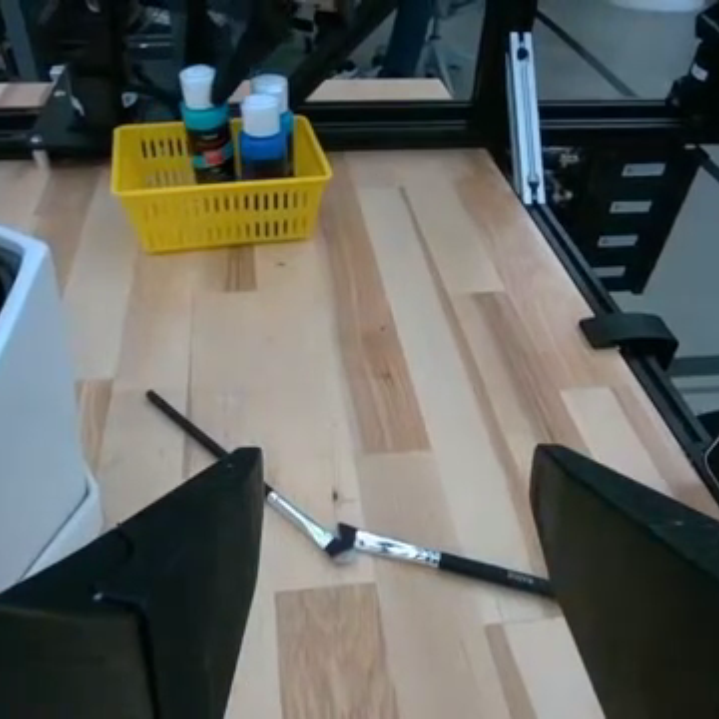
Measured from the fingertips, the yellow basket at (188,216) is 39.2 centimeters away.
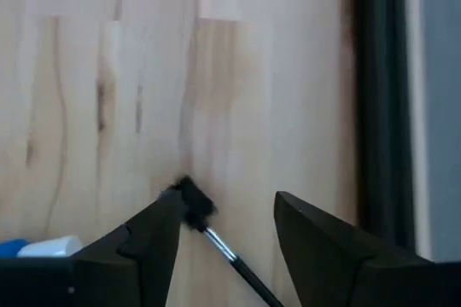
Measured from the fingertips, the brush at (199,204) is 4.1 centimeters away.
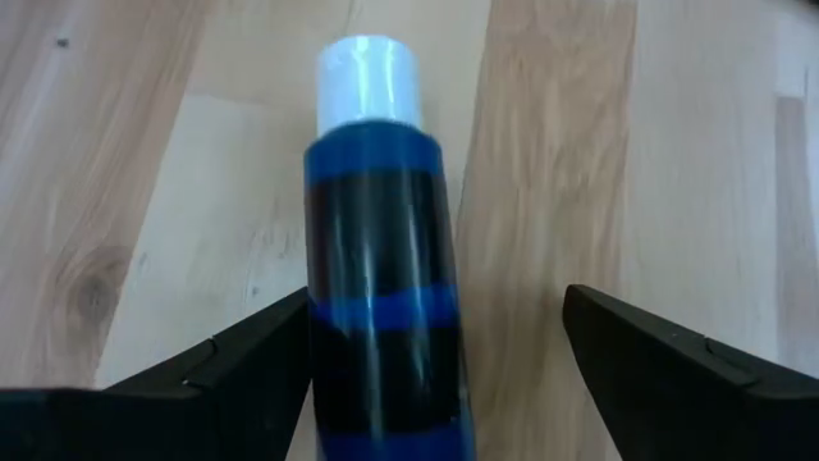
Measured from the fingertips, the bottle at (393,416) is 4.1 centimeters away.
